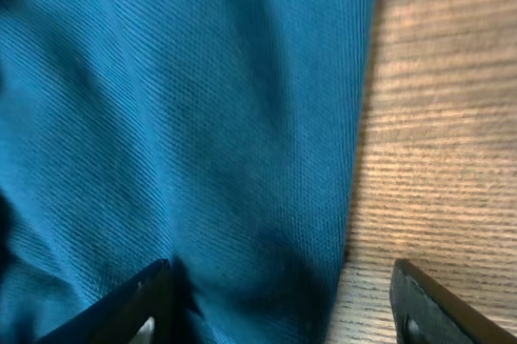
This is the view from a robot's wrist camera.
- fingertips → the teal shirt at pixel (158, 123): 5.5 cm
